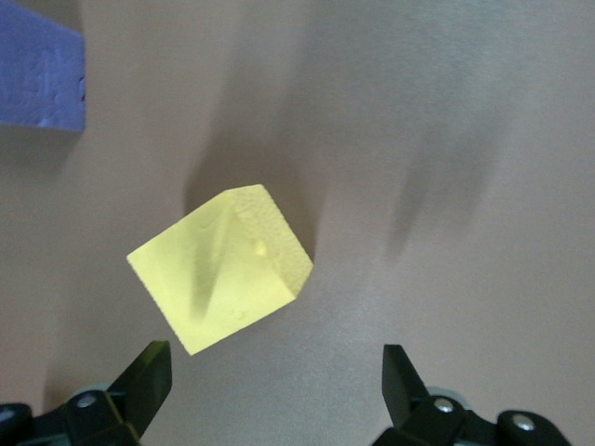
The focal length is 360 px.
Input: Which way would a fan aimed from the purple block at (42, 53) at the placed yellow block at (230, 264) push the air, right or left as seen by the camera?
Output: right
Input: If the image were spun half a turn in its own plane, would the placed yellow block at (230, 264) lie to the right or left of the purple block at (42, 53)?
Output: left
